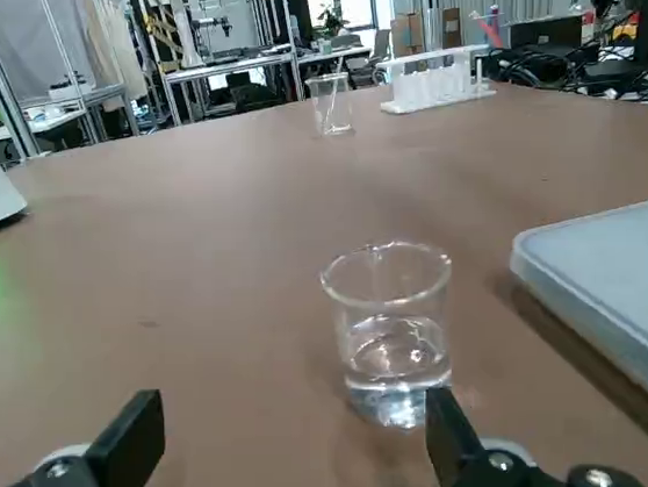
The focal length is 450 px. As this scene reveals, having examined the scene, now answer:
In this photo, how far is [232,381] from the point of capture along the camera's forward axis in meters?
0.258

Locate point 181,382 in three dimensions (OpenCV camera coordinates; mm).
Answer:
(-83, 82, 265)

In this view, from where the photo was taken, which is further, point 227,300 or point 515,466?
point 227,300

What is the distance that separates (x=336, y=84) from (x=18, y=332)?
63.9 cm

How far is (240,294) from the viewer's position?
349mm

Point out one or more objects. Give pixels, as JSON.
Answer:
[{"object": "small clear glass cylindrical beaker", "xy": [391, 330]}]

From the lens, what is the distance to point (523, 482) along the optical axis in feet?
0.298

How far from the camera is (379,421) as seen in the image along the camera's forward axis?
212 mm

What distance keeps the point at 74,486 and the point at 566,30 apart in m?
1.277

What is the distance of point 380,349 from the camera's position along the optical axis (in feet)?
0.651

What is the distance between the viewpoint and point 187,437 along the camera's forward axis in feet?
0.743

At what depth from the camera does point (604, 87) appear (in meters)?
0.798

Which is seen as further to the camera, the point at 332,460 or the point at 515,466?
the point at 332,460

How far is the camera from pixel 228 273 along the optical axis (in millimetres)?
383

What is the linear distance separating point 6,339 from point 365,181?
1.270ft

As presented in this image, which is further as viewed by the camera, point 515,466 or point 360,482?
point 360,482

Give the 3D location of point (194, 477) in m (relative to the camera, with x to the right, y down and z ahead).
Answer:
(-0.059, 0.106, 0.205)

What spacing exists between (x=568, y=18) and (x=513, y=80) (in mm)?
244
